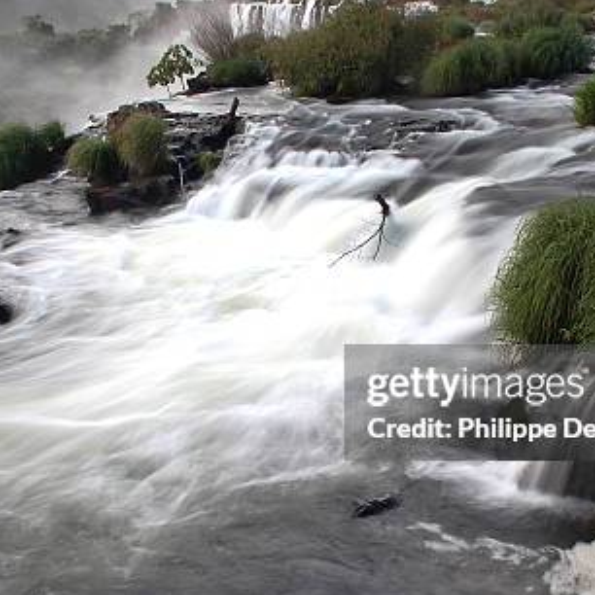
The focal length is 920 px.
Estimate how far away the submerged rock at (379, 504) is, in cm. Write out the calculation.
Edge pixels: (352, 512), (400, 500)
True size ≈ 30.9 cm
Size in the image = sqrt((400 - 352)^2 + (512 - 500)^2) = 49 px
Distance = focal length * true size / size in the image = 920 * 30.9 / 49 = 580.2 cm
